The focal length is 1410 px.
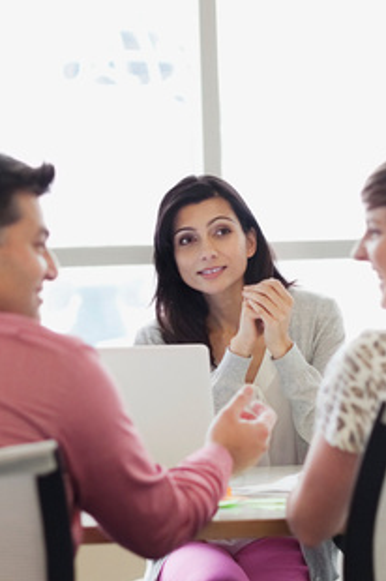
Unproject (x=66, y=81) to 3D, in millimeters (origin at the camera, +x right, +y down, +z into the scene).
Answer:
(-387, -640, 4279)

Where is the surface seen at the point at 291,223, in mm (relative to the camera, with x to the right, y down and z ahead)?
(305, -207, 4371)

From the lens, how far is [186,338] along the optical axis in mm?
3175

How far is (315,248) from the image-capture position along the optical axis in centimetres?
435

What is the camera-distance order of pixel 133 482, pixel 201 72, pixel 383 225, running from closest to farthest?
1. pixel 133 482
2. pixel 383 225
3. pixel 201 72

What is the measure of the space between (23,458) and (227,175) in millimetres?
2939

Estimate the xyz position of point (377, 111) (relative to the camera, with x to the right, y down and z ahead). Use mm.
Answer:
(576, -559, 4403)

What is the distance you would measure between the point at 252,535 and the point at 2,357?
1.78ft

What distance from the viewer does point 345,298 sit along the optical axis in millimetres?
4405

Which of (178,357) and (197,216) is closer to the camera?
(178,357)

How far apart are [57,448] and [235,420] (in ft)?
1.99

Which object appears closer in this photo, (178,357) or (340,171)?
(178,357)

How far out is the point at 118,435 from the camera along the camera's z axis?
1662 mm

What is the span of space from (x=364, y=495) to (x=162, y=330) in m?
1.56

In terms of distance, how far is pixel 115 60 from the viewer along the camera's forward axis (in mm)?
4295

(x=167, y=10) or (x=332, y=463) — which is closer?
(x=332, y=463)

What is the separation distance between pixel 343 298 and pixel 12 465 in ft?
9.92

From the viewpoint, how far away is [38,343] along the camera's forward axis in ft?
5.40

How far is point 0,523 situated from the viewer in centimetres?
150

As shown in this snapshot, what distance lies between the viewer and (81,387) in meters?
1.64

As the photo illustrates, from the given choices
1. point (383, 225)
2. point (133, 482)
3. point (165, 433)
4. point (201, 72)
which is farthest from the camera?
point (201, 72)

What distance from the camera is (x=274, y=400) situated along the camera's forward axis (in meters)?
2.96

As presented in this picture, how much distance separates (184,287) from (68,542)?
1747 millimetres
